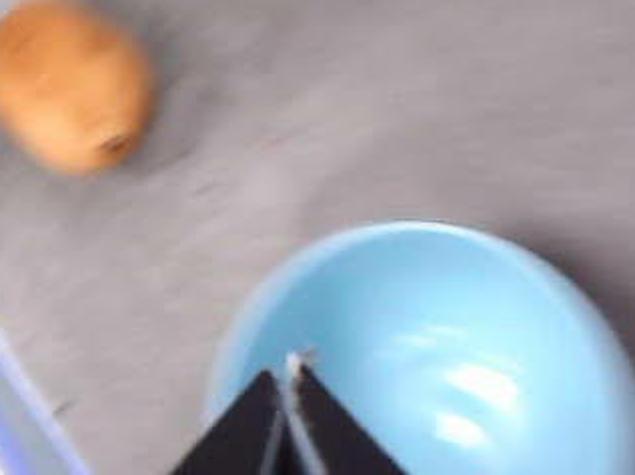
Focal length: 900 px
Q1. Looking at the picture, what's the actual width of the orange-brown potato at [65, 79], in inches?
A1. Looks like 3.1 inches.

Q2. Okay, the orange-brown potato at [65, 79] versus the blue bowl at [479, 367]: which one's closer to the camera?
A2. The closer one is the blue bowl.

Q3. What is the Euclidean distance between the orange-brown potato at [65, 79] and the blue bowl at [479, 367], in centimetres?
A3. They're about 19.9 centimetres apart.

